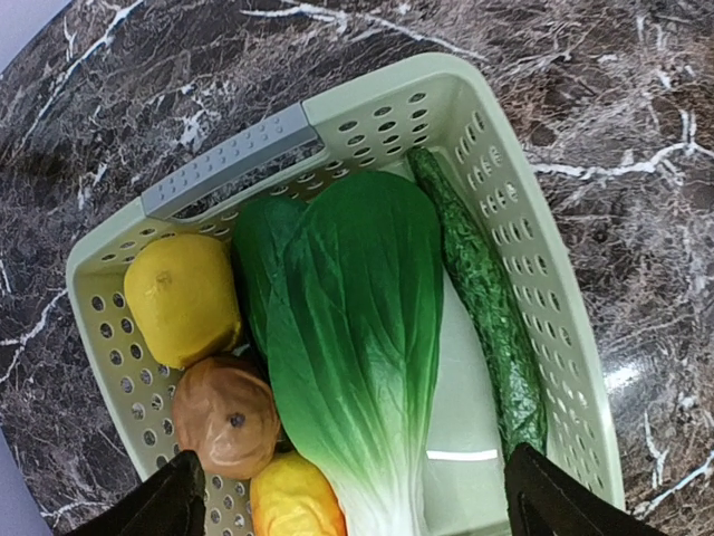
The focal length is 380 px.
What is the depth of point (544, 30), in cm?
18.8
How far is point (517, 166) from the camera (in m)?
0.12
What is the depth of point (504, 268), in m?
0.18
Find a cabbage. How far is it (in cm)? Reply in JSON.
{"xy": [350, 326], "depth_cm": 15.2}
